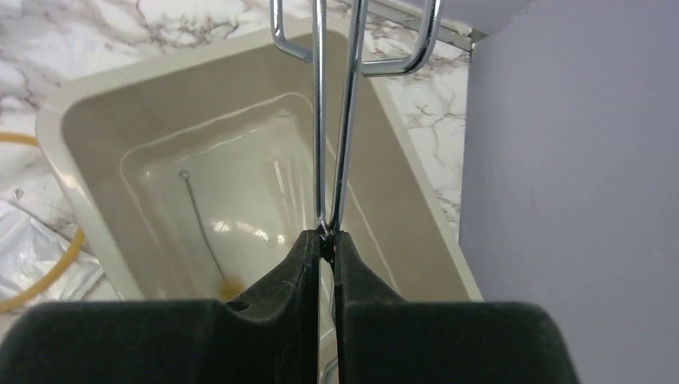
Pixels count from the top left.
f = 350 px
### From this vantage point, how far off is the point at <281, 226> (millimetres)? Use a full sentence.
The z-distance from the camera to the point at <281, 226> is 364 millimetres.

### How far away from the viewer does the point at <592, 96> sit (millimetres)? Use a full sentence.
The distance between the lens and the point at <592, 96> is 351 millimetres.

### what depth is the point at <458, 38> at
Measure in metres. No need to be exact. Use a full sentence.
The camera is separated from the point at <458, 38> by 0.50 metres.

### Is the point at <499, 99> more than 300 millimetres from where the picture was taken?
yes

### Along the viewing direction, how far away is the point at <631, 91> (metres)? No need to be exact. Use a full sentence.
Along the camera's viewing axis, the point at <631, 91> is 0.32 metres out.

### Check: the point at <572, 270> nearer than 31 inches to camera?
yes

